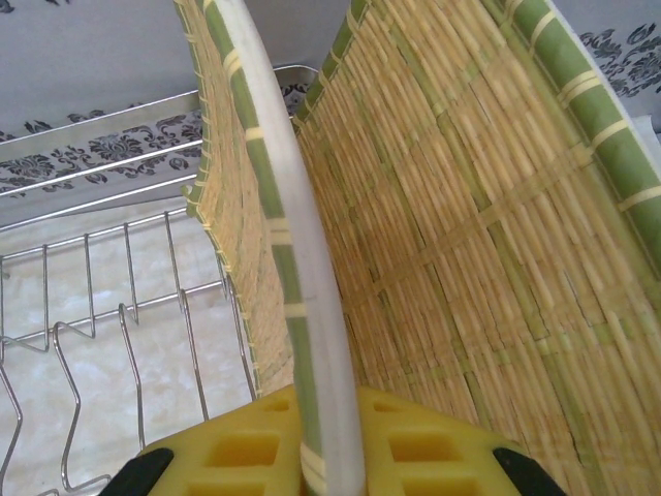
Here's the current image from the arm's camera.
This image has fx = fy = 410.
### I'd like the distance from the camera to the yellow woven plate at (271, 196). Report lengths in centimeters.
Depth: 6.1 cm.

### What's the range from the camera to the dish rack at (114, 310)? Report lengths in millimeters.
Roughly 296 mm from the viewpoint.

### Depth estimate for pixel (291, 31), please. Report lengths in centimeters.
20.0 cm.

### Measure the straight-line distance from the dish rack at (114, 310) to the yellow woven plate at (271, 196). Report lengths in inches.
The distance is about 11.2 in.

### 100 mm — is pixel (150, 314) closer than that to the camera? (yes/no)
No.

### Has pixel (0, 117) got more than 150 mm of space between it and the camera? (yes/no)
Yes.

